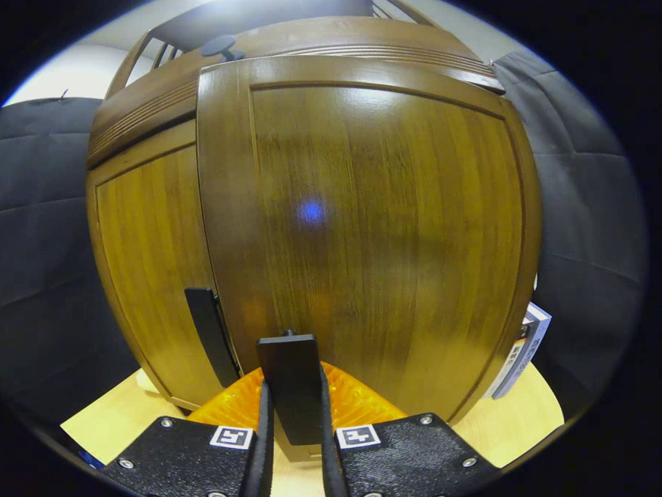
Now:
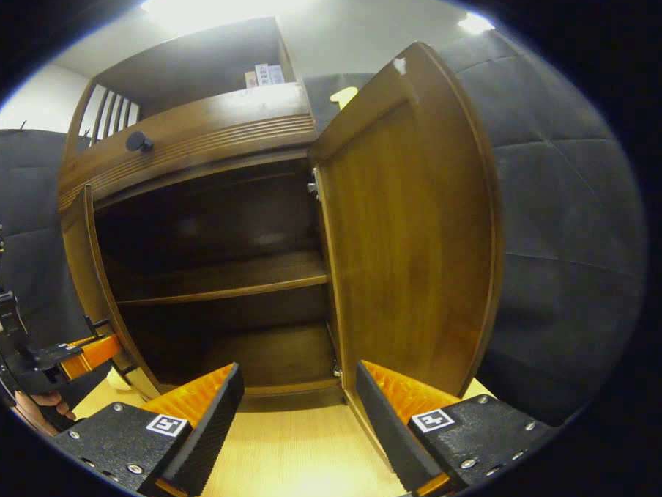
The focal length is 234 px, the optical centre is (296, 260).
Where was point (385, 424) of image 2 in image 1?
on the gripper
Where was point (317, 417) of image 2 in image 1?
hidden
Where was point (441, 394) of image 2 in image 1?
on the gripper
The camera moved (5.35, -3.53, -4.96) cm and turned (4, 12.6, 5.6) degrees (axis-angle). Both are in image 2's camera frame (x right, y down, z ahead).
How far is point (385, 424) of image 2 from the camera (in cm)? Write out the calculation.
Same point in image 1: it moves with the camera, so can't triangulate
Depth: about 7.4 cm
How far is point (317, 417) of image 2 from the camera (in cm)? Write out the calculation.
Same point in image 1: hidden, so can't triangulate
Depth: about 41.8 cm
